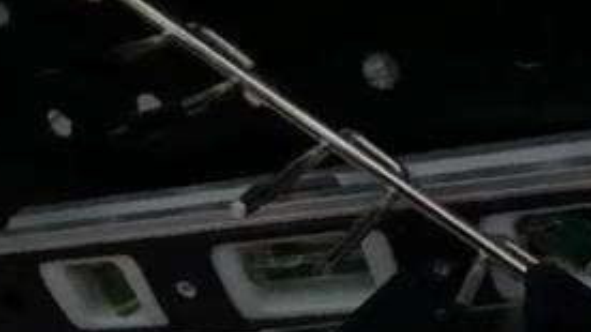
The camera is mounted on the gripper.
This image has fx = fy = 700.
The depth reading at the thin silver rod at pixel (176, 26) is 17cm.
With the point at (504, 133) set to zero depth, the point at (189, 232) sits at 2cm.
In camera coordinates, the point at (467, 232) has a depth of 13cm.
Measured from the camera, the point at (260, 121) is 17cm away.
